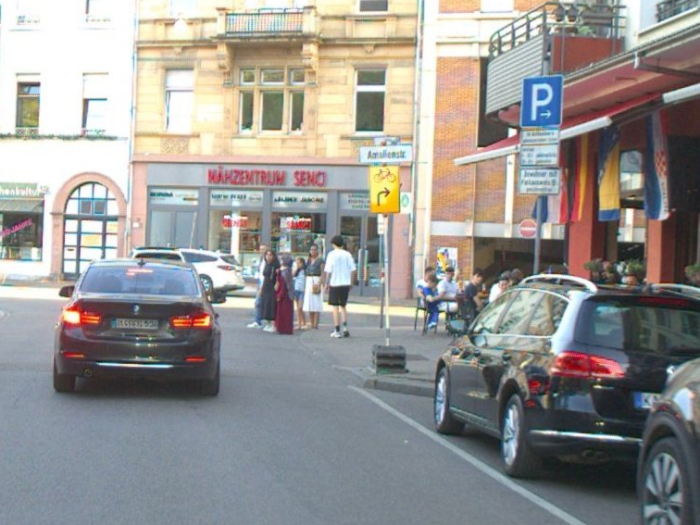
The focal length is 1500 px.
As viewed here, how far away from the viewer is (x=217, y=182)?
5406cm

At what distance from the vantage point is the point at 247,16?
53006 mm

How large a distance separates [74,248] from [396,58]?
45.8ft

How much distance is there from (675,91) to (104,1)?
39454 millimetres

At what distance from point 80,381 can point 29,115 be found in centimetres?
4243

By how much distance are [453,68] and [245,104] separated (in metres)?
9.43

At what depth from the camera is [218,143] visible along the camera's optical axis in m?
54.2

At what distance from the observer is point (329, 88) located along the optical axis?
5308 centimetres

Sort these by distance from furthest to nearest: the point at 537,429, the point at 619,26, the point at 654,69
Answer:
the point at 619,26 > the point at 654,69 > the point at 537,429

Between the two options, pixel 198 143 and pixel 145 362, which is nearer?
pixel 145 362

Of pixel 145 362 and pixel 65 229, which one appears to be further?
pixel 65 229

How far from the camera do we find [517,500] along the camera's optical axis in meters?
10.1

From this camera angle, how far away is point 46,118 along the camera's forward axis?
56.0 m

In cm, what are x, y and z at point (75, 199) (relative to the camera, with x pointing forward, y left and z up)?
(5576, 1034, 227)

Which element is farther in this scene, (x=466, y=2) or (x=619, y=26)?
(x=466, y=2)

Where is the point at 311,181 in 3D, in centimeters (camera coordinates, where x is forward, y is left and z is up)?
(5309, 139, 271)

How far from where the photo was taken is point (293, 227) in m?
53.5

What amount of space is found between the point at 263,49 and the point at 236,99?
197 centimetres

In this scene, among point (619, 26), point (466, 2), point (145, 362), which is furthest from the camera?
point (466, 2)

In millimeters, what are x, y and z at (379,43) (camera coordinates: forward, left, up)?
(52437, -973, 7245)

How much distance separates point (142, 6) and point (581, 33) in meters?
31.6

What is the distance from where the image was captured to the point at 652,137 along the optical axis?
73.6 feet

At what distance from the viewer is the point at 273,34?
173 ft
